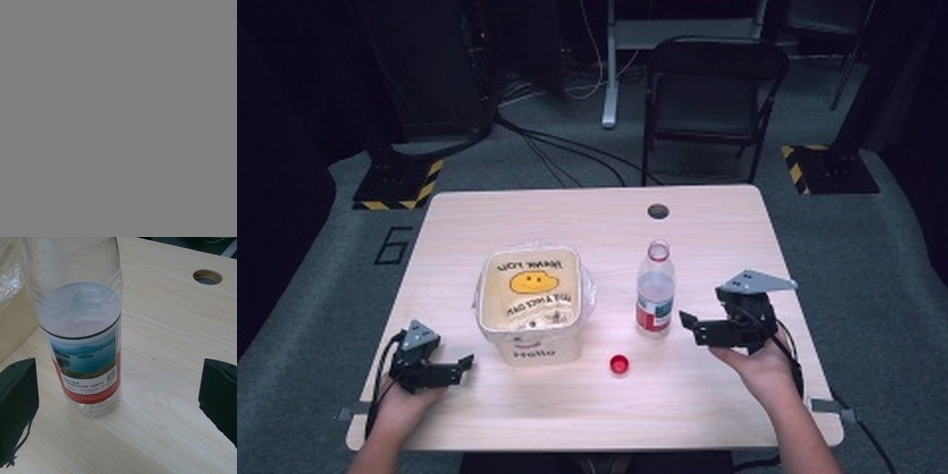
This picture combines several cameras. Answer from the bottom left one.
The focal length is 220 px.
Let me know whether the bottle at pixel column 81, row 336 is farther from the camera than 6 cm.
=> yes
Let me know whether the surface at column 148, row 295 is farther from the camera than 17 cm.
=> yes
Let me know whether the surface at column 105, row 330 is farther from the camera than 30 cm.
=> no
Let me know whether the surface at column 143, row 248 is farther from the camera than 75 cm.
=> no
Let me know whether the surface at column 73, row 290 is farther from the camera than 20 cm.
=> no
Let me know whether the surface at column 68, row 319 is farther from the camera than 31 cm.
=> no
